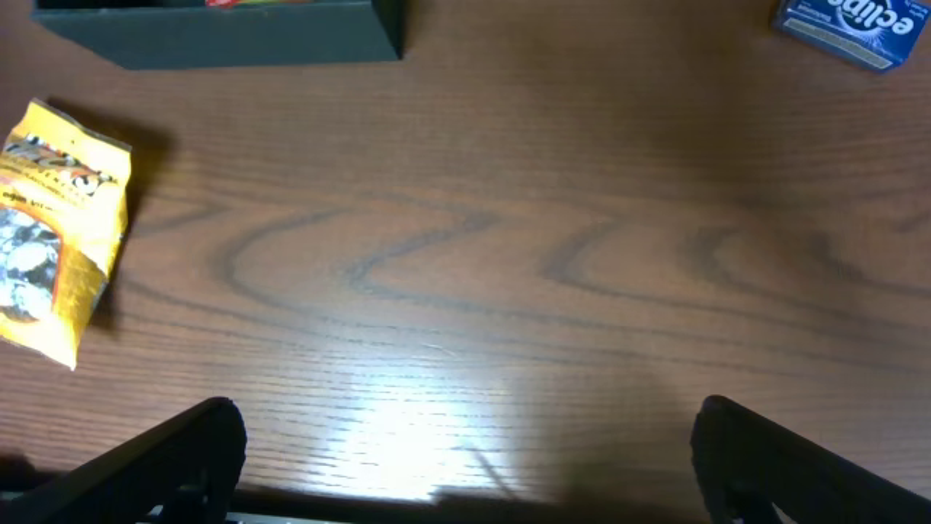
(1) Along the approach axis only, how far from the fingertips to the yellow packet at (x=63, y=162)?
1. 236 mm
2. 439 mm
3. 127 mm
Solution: 1.
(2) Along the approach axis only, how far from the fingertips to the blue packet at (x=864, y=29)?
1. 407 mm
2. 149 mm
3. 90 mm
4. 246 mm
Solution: 4.
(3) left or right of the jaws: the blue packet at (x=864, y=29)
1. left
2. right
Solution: 2.
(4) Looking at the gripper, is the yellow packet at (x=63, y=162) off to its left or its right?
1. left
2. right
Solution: 1.
